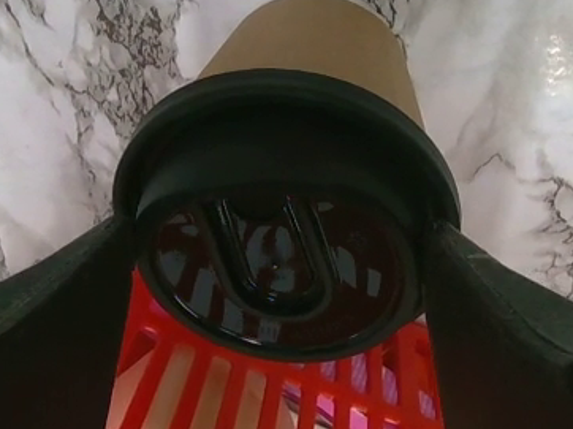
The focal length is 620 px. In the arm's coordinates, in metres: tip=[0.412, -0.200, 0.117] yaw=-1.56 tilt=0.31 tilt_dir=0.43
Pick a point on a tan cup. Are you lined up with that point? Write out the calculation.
Tan cup: pixel (323, 34)
Going straight down, the gripper lands at: (278, 229)
Gap right in the picture: about 0.005 m
Gap up in the picture: about 0.031 m
Picture right, in the arm's axes = (cos(yaw), sin(yaw)) = (cos(-1.56), sin(-1.56)) = (0.011, -1.000)
Picture up, in the arm's axes = (-sin(yaw), cos(yaw)) = (1.000, 0.011)
Move = gap right * picture right + gap up * picture up = 0.005 * (0.011, -1.000) + 0.031 * (1.000, 0.011) = (0.031, -0.005) m
New position = tip + move = (0.412, -0.200) + (0.031, -0.005) = (0.443, -0.205) m
Distance to move = sqrt(0.031^2 + (-0.005)^2) = 0.031 m
Lined up (within 0.02 m)? 0.031 >= 0.02, so no
